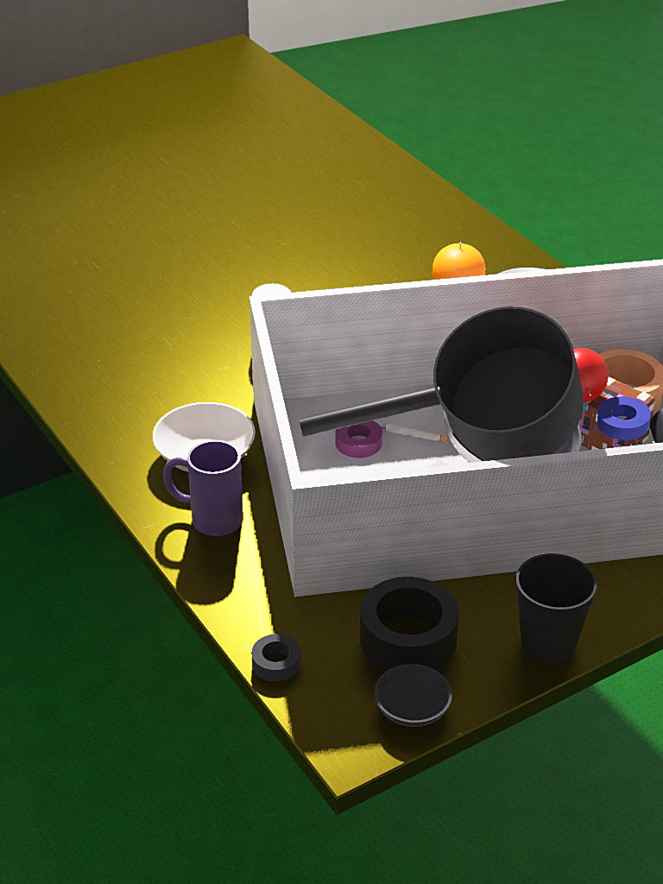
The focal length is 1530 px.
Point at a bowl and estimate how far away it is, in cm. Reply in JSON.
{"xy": [413, 695], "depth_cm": 171.4}
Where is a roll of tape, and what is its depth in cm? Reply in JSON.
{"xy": [408, 604], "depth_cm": 180.3}
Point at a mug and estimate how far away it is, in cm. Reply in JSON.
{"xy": [211, 486], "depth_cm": 187.5}
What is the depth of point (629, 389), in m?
2.043
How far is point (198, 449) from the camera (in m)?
1.908
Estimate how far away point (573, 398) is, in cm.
180.9
